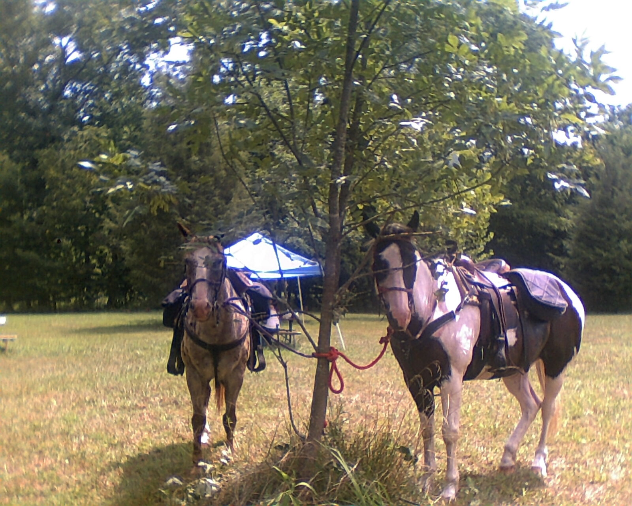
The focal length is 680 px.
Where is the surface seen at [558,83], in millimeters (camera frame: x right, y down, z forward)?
(1384, -967, 3904)

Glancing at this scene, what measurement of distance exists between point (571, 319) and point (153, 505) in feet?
11.4

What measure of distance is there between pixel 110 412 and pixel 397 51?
6.26 metres

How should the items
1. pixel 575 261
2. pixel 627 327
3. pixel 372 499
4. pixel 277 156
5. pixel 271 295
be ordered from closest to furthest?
pixel 372 499, pixel 277 156, pixel 271 295, pixel 627 327, pixel 575 261

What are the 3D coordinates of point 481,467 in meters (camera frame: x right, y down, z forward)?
(1.35, 1.75, 5.61)

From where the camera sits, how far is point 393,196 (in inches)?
172

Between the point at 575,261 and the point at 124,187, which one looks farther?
the point at 575,261

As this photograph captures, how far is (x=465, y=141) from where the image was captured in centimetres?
395

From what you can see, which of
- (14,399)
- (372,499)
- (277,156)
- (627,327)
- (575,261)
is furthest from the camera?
(575,261)

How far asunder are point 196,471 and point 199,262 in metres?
1.60

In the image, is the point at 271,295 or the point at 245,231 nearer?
the point at 245,231

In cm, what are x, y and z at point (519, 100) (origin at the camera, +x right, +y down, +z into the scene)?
(120, -90, 405)

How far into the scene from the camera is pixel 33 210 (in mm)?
30844

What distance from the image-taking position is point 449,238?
4430 millimetres

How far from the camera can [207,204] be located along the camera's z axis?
1518 cm

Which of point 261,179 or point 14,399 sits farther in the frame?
point 14,399

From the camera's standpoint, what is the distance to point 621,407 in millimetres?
8477

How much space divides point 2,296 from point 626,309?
2717cm

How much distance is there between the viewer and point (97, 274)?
31281mm

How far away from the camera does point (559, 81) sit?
154 inches

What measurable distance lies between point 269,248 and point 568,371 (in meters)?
5.86

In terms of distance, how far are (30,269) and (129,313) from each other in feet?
18.7

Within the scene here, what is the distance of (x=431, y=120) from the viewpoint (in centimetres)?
430
